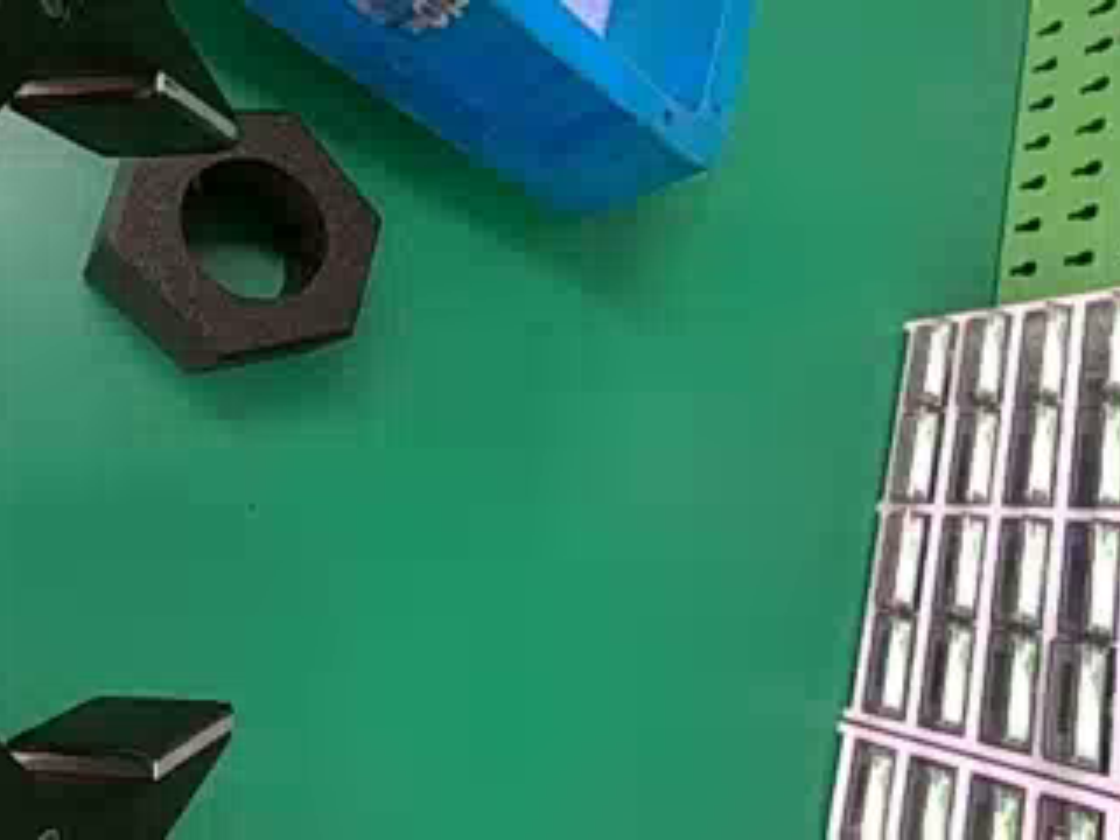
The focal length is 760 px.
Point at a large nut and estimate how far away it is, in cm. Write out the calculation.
Position in the image: (215, 327)
Endpoints: (113, 300), (362, 198)
Size in pixels = √((362 − 113)² + (300 − 198)²) = 269 px
Actual size ≈ 9.5 cm
Distance from the camera = focal length × actual size / size in pixels = 760 × 9.5 / 269 = 26.8 cm
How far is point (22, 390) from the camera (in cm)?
26.4
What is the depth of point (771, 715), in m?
0.514
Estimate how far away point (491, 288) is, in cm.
38.9
